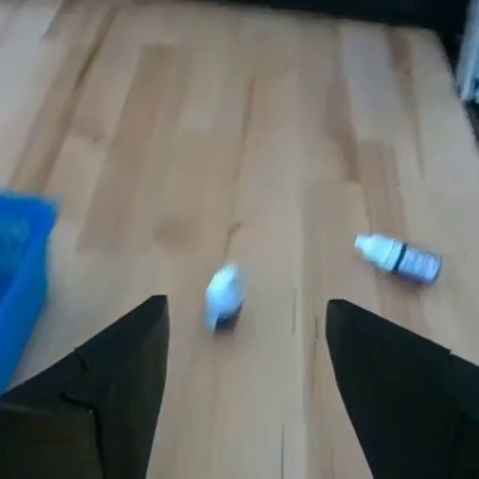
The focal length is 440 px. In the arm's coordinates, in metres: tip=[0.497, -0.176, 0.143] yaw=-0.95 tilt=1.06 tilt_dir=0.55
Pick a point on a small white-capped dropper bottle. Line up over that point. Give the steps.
Small white-capped dropper bottle: at (399, 259)
Where the gripper would land: (199, 450)
Offset right in the image ≈ 0.111 m
Offset up in the image ≈ 0.099 m
Image right, in the arm's axes = (cos(yaw), sin(yaw)) = (cos(-0.95), sin(-0.95)) = (0.582, -0.813)
Image up, in the arm's axes = (-sin(yaw), cos(yaw)) = (0.813, 0.582)
Move = offset right × image right + offset up × image up = 0.111 × (0.582, -0.813) + 0.099 × (0.813, 0.582) = (0.145, -0.033) m
Target = tip + move = (0.497, -0.176) + (0.145, -0.033) = (0.642, -0.209) m
Distance to move = √(0.145² + (-0.033)²) = 0.149 m
Lined up to begin with (within 0.02 m)? 0.149 ≥ 0.02, so no
